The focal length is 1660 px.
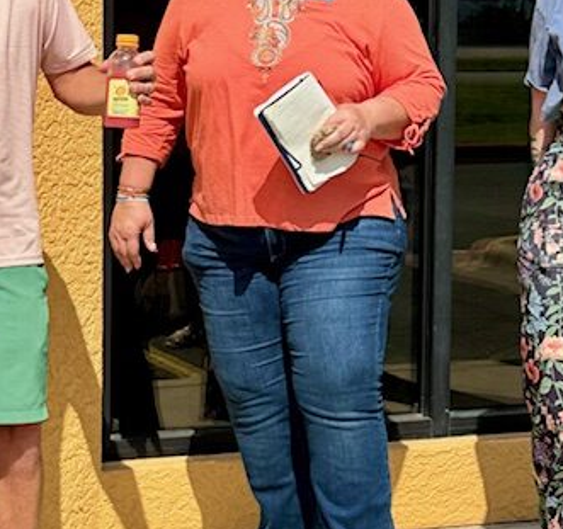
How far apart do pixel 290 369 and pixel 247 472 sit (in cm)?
29

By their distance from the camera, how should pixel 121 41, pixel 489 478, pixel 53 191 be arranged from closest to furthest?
1. pixel 121 41
2. pixel 53 191
3. pixel 489 478

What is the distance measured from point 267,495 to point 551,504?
685 millimetres

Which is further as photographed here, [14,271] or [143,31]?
[143,31]

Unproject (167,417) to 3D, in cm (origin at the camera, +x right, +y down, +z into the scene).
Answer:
(-32, 43, 470)

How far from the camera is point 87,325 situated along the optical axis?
427cm

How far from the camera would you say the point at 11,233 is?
3.58 metres

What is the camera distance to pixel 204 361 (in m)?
4.79

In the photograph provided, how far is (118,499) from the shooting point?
14.7ft

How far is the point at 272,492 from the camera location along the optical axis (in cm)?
405

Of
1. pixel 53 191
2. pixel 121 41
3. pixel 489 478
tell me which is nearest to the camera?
pixel 121 41

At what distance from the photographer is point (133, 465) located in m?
4.51

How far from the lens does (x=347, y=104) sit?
372cm

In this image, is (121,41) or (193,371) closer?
(121,41)

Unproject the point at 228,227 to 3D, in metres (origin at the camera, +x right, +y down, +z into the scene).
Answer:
(-0.12, -0.09, 3.86)

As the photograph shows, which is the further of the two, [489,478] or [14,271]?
[489,478]

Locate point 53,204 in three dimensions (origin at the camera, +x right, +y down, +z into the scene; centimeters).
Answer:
(-57, -15, 415)

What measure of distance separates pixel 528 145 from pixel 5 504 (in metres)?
2.09

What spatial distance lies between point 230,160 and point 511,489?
1.62 metres

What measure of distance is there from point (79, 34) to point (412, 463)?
5.68ft

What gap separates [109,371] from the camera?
4.50m

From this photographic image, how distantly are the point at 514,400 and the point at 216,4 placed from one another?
1800mm

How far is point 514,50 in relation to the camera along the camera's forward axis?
493 cm
